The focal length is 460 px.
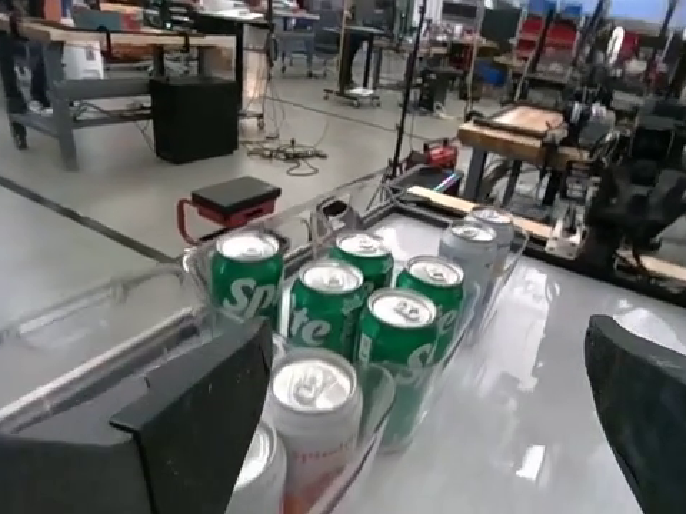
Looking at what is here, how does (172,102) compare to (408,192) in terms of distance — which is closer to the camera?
(408,192)

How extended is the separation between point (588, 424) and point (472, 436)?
129 millimetres

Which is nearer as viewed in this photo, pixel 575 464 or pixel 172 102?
pixel 575 464

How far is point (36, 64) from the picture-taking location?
359.7cm

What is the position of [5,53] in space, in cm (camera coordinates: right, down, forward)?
(-244.5, -148.4, 361.1)

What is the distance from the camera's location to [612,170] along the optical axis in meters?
0.551

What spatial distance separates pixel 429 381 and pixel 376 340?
0.220 feet

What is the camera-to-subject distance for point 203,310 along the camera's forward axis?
45.1cm

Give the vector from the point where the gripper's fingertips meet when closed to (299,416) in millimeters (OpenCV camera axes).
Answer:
(-45, 72, 161)

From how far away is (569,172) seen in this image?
5.321ft

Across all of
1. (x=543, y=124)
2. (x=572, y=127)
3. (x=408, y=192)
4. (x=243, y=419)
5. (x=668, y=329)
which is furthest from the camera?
(x=543, y=124)

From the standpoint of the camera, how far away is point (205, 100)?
3.985 metres

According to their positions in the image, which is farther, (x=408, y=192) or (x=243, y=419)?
(x=408, y=192)

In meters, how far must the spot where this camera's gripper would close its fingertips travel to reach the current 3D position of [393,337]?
0.245

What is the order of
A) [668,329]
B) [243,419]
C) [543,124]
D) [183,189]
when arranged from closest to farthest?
[243,419] → [668,329] → [543,124] → [183,189]

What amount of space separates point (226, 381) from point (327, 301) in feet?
0.973

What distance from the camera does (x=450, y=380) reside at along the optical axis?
492 millimetres

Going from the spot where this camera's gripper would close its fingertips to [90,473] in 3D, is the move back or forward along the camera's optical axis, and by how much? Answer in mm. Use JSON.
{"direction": "back", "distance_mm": 54}

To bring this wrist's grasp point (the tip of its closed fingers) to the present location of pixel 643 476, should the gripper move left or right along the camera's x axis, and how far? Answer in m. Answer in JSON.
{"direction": "right", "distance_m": 0.035}

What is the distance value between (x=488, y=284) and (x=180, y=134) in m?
3.787

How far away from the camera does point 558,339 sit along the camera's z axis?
57.7cm

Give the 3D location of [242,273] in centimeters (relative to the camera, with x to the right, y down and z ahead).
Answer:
(-8.7, 1.4, 41.5)

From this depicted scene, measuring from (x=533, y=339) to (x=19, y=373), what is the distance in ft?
1.745

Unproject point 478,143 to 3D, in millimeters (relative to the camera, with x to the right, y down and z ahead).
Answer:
(553, -464, 1847)

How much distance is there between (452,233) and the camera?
516mm

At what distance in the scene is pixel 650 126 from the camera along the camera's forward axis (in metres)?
0.534

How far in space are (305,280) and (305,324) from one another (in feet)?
0.121
